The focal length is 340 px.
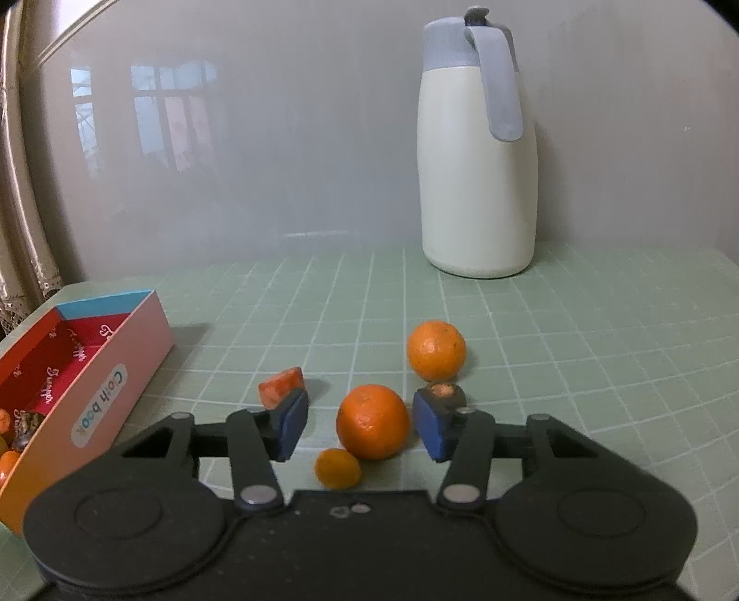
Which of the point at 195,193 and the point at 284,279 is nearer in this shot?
the point at 284,279

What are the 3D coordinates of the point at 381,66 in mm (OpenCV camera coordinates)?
(23, -298, 333)

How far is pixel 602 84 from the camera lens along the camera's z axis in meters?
0.286

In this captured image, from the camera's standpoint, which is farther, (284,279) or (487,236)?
(284,279)

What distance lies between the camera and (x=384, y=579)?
38 millimetres

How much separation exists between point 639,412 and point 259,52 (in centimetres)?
53.5

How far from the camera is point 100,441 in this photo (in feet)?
0.558

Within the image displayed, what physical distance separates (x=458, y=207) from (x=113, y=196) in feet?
1.846

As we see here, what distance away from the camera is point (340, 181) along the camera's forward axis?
0.415m

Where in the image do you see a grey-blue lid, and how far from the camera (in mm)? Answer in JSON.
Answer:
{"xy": [447, 46], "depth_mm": 228}

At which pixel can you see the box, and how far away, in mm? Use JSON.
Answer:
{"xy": [116, 370], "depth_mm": 200}

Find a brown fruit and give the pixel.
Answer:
(445, 393)

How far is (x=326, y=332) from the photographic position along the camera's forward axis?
11.07 inches

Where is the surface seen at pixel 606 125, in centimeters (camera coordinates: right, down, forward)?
(32.2, -25.0, 31.3)

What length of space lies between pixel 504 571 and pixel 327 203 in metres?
0.440

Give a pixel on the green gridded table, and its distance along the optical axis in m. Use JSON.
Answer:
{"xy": [578, 370], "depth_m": 0.201}

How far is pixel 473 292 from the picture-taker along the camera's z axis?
308 mm

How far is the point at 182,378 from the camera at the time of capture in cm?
24.6

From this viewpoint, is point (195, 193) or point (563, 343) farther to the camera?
point (195, 193)

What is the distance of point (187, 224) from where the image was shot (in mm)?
473

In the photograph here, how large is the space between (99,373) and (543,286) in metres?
0.381

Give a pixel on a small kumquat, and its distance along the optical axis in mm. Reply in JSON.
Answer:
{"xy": [337, 468], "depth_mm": 149}
